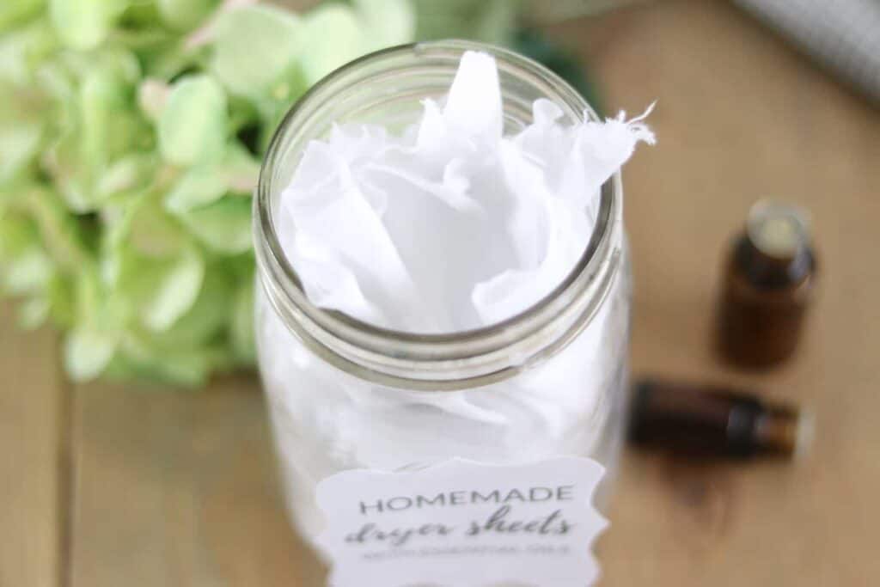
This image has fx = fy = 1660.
Q1. How broad is the amber glass bottle at pixel x=766, y=286 (centimeters)? Digits only.
A1. 2.6

Q2. Find the true width of the jar rim. Measure in centimeters. Digits only.
A2. 8.1

Q3. Looking at this photo, is the amber glass bottle at pixel x=766, y=286 or the jar rim farther from where the picture was taken?
A3. amber glass bottle

